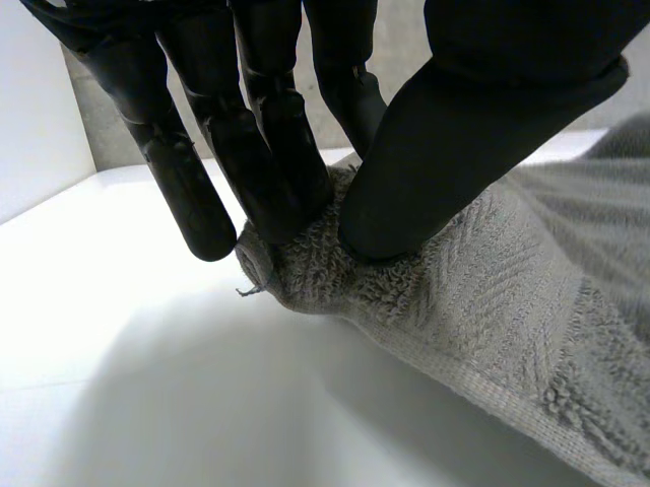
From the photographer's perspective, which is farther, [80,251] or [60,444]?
[80,251]

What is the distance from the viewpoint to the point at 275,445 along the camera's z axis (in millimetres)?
167

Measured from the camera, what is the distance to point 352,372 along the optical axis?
203 millimetres

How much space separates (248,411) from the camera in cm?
18.3

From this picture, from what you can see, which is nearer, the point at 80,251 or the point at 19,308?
the point at 19,308

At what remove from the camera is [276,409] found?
0.184 meters

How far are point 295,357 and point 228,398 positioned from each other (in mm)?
40

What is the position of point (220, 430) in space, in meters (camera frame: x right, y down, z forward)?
(-0.046, 0.081, 0.175)

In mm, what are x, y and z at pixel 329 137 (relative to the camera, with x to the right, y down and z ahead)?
(6, -184, 668)

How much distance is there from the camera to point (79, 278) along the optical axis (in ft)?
0.973

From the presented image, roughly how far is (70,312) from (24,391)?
0.068 meters

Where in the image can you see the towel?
[509, 295]

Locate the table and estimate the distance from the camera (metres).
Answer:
[132, 386], 0.199 metres

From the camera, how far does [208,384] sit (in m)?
0.199

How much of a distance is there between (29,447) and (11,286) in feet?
0.543

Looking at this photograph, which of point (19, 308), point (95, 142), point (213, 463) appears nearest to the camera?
point (213, 463)

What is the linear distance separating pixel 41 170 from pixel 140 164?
16.9 centimetres

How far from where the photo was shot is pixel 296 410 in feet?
0.601

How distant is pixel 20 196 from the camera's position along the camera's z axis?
1.462ft
